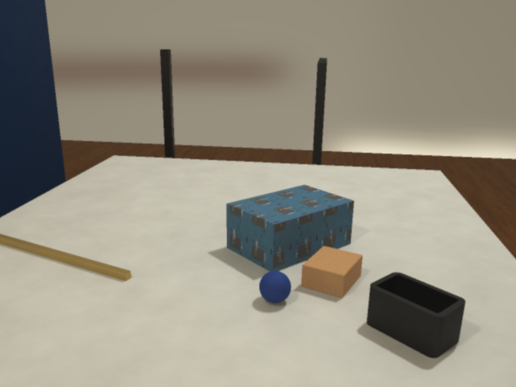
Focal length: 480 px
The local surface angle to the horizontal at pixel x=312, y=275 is 90°.
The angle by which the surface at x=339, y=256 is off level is 0°.
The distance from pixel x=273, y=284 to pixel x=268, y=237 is 10 cm.
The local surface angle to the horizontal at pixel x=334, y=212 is 90°.
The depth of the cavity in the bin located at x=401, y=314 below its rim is 4 cm.
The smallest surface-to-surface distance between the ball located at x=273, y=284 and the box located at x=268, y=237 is 6 cm.
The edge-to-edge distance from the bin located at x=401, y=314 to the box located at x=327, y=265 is 5 cm.
